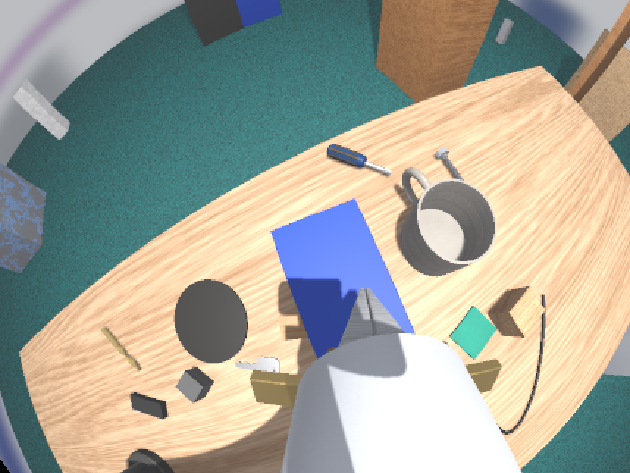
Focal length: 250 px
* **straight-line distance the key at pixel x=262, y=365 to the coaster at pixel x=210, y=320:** 8.1 centimeters
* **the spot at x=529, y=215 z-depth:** 27.4 centimeters
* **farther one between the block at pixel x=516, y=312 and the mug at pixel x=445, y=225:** the mug
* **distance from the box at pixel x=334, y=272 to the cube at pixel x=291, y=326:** 7.9 centimeters
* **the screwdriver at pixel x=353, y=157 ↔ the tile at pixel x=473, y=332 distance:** 26.1 centimeters
